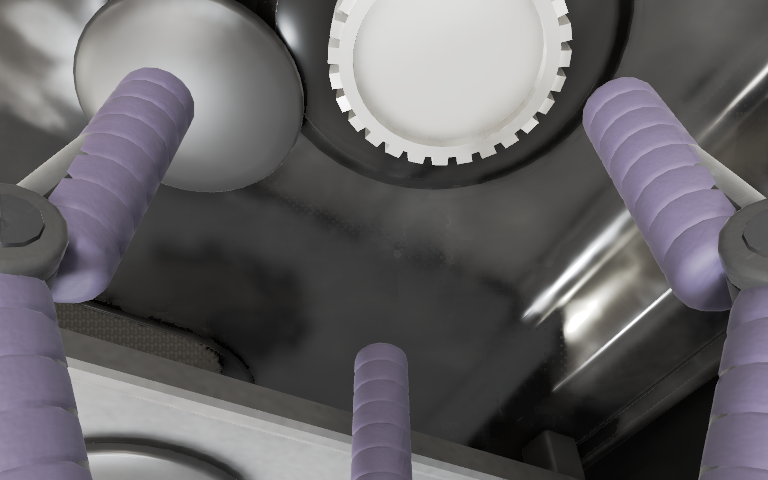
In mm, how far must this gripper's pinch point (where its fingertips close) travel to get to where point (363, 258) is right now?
125

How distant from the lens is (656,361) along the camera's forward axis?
0.835 feet

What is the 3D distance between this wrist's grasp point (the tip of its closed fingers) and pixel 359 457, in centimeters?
5.3

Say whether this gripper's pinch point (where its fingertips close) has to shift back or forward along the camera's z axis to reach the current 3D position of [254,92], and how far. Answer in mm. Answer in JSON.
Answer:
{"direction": "forward", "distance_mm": 65}

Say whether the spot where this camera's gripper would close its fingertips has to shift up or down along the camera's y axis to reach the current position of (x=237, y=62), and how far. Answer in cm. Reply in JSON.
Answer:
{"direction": "up", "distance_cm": 5.0}

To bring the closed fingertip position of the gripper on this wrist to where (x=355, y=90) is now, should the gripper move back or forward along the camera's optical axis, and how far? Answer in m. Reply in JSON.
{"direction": "forward", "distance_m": 0.055}

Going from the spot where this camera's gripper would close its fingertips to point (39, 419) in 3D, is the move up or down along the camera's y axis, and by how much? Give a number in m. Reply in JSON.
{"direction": "down", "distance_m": 0.021}

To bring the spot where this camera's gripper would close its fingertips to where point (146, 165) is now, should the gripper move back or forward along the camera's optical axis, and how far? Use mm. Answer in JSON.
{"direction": "back", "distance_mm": 36}

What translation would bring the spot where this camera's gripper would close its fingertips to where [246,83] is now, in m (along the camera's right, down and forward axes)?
(-0.043, -0.045, 0.063)

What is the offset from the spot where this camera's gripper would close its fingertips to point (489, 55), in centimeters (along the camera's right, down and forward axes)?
(3.0, -5.1, 5.3)

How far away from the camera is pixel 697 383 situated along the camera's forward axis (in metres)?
0.255

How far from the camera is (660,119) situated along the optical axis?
0.331 ft

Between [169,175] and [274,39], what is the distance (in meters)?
0.063

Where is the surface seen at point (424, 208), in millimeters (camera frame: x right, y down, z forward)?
(15, -12, 238)

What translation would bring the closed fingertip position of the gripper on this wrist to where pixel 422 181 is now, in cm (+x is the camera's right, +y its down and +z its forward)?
(1.4, -1.8, 9.8)

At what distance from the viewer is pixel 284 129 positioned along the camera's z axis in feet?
0.669

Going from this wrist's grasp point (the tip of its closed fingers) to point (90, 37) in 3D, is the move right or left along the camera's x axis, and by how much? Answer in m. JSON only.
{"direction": "left", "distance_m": 0.087}

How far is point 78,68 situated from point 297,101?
0.067 m

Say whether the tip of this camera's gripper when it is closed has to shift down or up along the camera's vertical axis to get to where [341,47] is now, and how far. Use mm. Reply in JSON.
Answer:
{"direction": "up", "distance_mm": 51}

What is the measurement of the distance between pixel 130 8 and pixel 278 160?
2.51 inches
